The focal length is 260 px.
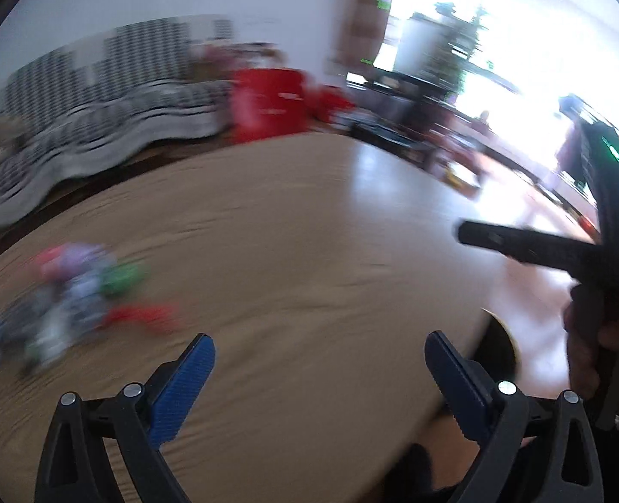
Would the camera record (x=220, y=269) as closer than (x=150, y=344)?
No

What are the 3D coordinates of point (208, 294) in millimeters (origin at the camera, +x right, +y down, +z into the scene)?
(-100, 42, 246)

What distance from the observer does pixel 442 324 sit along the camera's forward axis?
0.250 m

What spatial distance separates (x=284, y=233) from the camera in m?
0.324

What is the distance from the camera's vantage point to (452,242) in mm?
358

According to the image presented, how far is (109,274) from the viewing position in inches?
8.39

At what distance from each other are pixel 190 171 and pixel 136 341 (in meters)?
0.321

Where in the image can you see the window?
(530, 47)

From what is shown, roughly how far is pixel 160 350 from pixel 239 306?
89mm

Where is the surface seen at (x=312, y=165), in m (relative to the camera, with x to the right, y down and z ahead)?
(0.005, -0.161, 0.476)

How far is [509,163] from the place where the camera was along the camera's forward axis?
8.050 feet

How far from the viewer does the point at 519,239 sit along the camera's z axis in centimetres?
12.6

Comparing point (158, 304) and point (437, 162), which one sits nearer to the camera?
point (158, 304)

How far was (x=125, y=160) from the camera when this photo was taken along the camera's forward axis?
0.779 metres

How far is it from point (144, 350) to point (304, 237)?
222mm

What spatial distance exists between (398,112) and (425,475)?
262.4 centimetres

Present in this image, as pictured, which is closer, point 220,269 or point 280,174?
point 220,269

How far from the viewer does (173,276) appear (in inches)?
10.06
